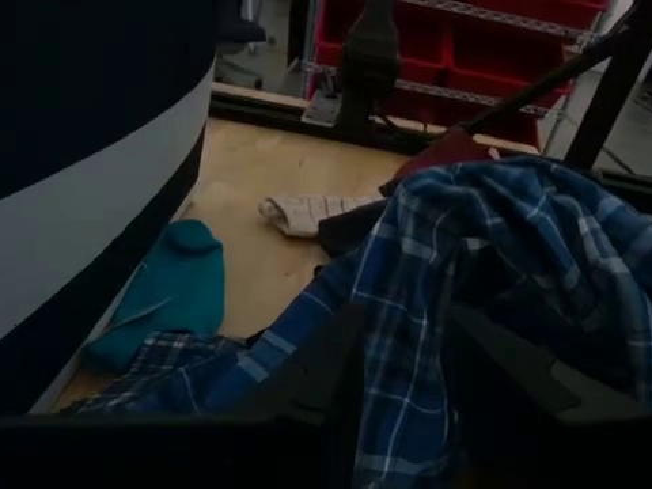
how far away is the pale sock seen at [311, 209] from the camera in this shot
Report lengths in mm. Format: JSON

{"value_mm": 478}

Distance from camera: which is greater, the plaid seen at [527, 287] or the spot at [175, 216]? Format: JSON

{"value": "spot at [175, 216]"}

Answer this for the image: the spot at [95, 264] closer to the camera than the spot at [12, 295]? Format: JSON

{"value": false}

